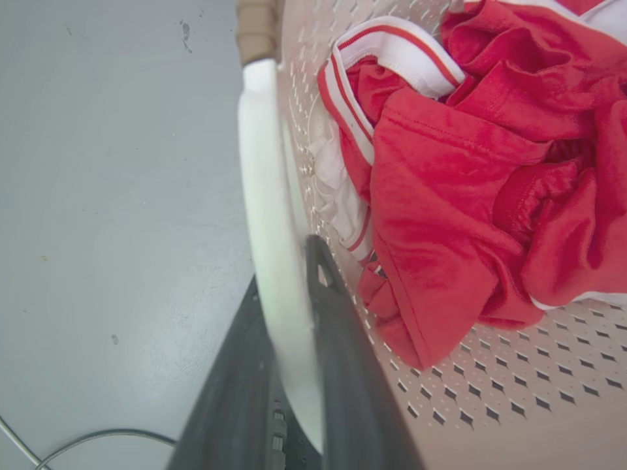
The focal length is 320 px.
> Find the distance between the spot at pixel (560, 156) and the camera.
206 mm
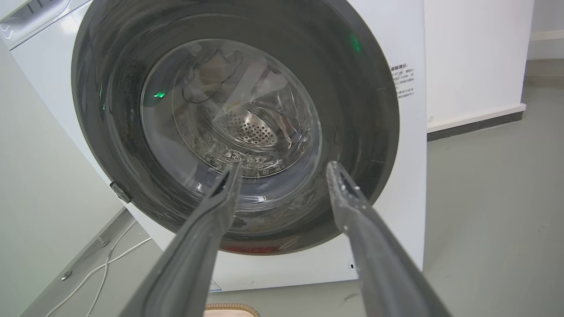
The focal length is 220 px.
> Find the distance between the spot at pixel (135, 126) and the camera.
359 mm
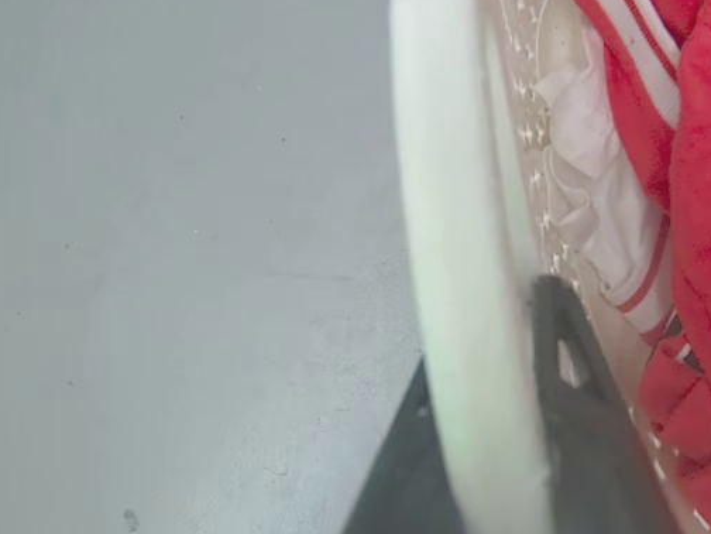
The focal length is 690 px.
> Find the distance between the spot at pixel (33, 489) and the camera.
447 mm
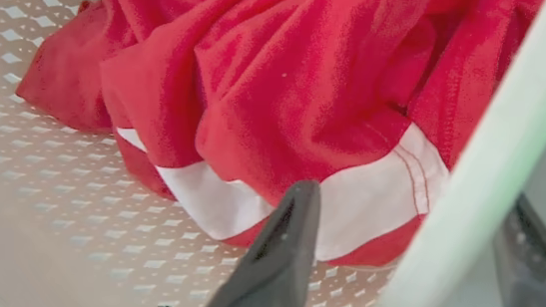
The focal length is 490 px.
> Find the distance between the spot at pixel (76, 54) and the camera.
298 mm
